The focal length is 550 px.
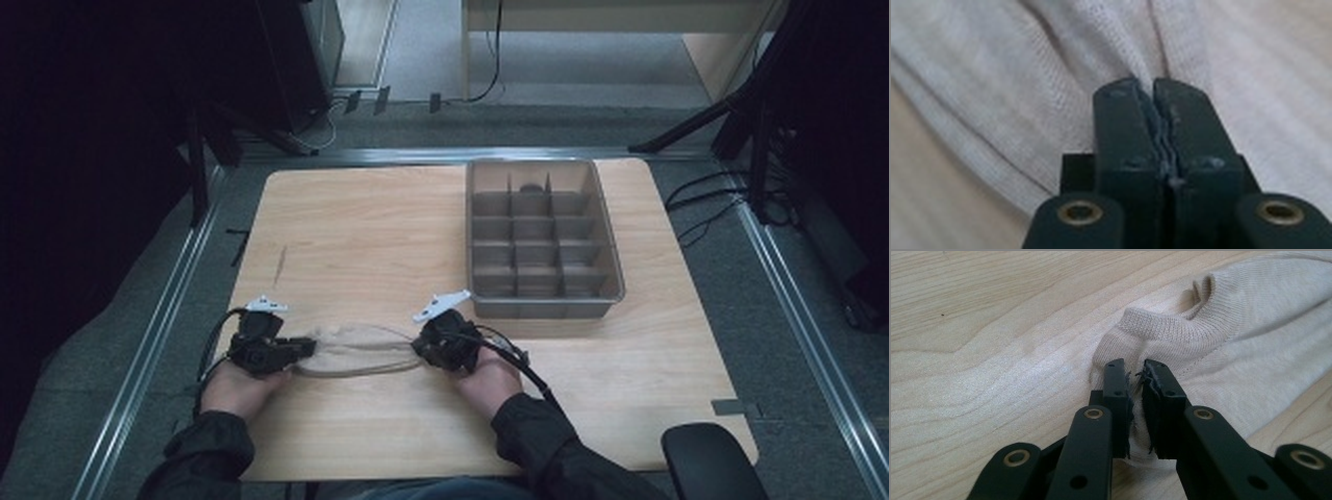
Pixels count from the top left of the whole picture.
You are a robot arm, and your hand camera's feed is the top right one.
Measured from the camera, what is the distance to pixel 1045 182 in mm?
97

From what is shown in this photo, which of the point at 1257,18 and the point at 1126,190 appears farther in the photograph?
the point at 1257,18

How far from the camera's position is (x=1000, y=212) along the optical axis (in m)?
0.109

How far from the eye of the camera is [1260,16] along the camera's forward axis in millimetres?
124

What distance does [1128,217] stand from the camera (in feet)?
0.250

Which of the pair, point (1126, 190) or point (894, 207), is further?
point (894, 207)

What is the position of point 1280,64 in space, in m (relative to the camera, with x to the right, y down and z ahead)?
(0.037, -0.013, 0.120)

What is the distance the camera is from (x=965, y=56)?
11.0 centimetres

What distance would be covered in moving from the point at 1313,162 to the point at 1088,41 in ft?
0.169

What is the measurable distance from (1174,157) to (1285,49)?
53 millimetres

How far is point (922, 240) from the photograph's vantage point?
0.116m

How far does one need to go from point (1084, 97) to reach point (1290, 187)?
0.045 metres

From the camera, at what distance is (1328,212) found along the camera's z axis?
0.356 ft

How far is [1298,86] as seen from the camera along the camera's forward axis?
118 millimetres

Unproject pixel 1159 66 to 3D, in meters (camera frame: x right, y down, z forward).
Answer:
(0.009, -0.011, 0.103)

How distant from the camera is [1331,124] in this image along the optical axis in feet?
0.374

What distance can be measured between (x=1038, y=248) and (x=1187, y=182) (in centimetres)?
2.3

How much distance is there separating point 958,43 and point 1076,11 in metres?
0.027

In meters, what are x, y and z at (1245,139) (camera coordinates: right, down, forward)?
(0.028, 0.003, 0.115)
